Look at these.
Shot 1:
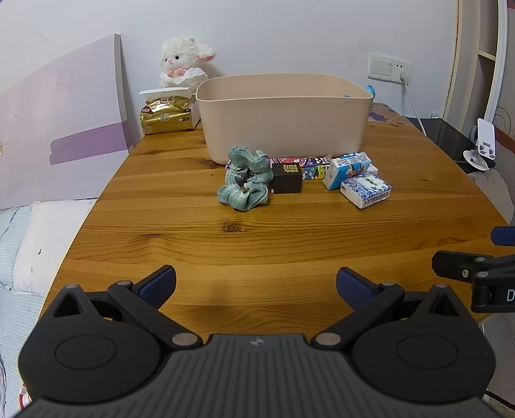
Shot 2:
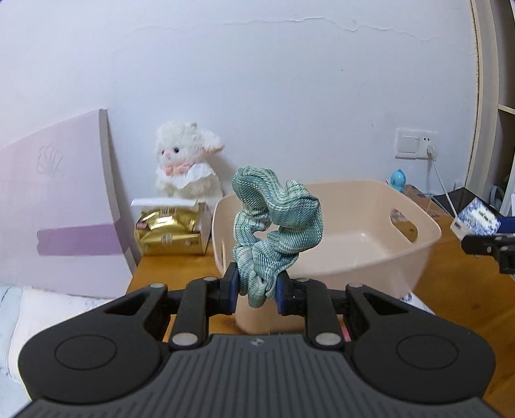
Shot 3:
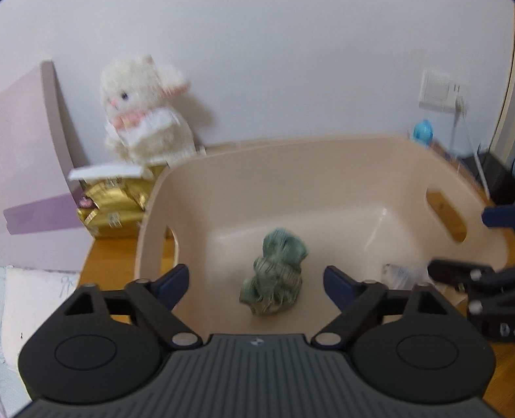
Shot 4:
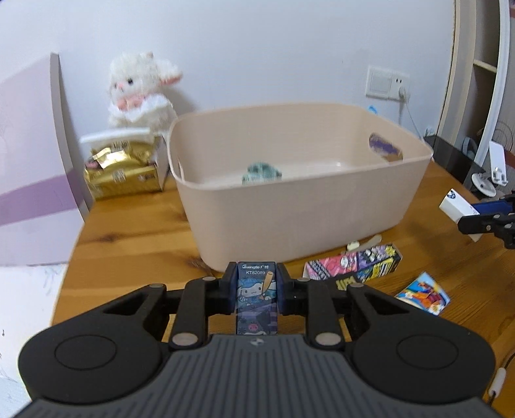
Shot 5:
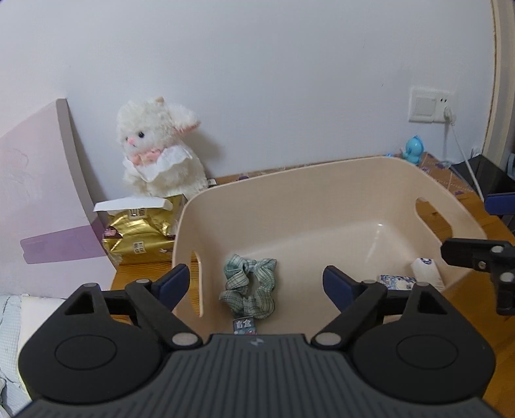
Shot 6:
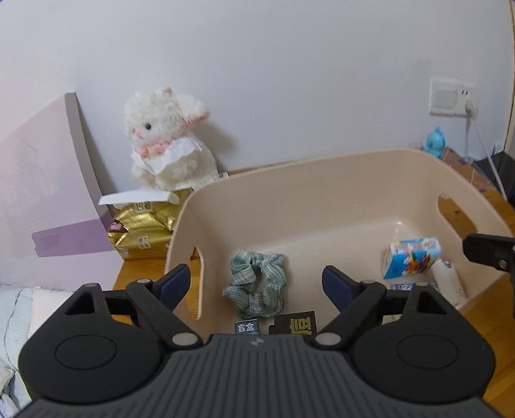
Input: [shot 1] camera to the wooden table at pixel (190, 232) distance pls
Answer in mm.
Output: 298 mm
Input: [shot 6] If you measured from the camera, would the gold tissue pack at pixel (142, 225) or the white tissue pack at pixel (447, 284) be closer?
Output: the white tissue pack
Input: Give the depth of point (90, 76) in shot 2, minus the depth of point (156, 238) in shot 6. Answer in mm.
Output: 131 mm
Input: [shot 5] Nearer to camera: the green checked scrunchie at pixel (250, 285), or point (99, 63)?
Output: the green checked scrunchie at pixel (250, 285)
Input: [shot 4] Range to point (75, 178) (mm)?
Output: 482 mm
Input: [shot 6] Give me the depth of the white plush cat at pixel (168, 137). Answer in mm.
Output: 372 mm
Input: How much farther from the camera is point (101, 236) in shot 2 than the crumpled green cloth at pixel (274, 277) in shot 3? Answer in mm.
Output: 354 mm
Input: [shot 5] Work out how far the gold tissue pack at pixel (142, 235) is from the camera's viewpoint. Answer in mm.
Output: 346 mm
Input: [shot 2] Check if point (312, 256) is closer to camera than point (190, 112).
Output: yes
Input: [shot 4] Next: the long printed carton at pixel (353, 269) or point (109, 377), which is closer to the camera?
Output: point (109, 377)
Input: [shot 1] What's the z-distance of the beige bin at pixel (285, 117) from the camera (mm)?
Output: 342 mm
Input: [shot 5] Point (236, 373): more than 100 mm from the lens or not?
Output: no
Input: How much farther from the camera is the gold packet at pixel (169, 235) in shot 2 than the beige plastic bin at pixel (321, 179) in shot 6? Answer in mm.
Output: 150 mm
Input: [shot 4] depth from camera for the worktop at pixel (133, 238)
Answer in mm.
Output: 296 mm
